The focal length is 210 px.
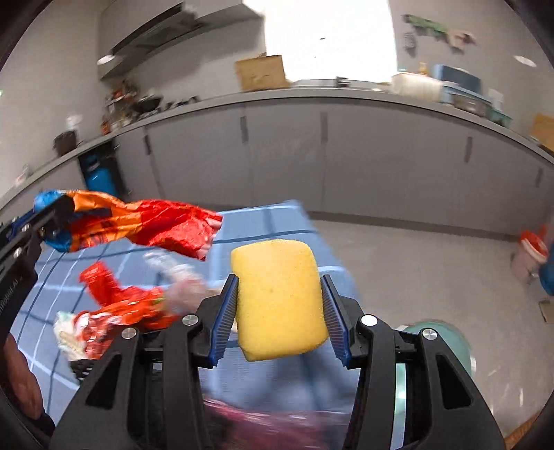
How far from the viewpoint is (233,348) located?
0.23 metres

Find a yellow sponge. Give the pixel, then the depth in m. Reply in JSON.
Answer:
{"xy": [279, 298], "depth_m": 0.109}

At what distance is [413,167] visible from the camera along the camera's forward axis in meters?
0.93

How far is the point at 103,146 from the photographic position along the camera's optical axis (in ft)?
4.45

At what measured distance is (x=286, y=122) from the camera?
1005 mm

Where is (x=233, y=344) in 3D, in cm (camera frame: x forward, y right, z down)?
(23.4, -5.5, 14.5)

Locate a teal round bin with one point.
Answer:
(450, 343)

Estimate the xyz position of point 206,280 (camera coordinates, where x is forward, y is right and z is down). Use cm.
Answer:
(32.4, -11.4, 8.5)

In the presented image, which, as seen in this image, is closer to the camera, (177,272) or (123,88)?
(177,272)

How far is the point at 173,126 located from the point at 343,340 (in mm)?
1488

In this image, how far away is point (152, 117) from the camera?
1.16 meters

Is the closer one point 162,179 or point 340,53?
point 340,53

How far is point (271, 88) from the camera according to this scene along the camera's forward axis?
124.6 cm

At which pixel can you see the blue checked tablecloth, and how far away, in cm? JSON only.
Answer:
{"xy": [263, 218], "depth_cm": 46.3}

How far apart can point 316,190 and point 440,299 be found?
0.88 metres

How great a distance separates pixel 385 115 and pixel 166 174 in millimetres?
1487

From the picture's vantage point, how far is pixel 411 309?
732 mm

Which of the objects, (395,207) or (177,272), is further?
(395,207)

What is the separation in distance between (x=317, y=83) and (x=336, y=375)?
1.65 metres

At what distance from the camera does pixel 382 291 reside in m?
0.84
